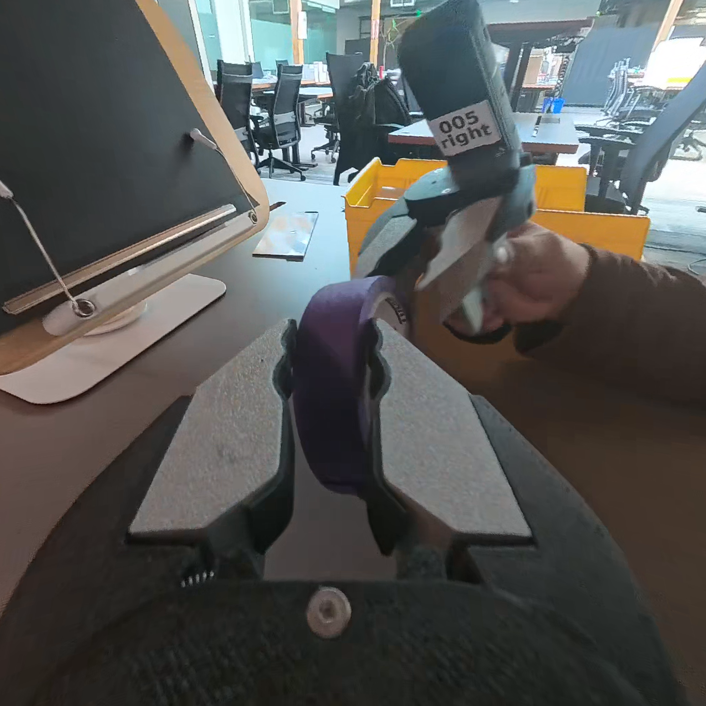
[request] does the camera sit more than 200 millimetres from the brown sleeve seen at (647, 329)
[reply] yes
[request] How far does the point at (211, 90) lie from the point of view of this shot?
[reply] 371 millimetres.
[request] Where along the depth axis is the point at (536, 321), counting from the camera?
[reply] It's roughly 301 millimetres from the lens.
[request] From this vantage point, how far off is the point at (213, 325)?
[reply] Roughly 366 millimetres.
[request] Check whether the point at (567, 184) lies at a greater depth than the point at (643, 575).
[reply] yes
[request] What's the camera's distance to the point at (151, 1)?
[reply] Maybe 331 millimetres.
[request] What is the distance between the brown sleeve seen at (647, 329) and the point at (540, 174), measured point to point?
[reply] roughly 327 millimetres
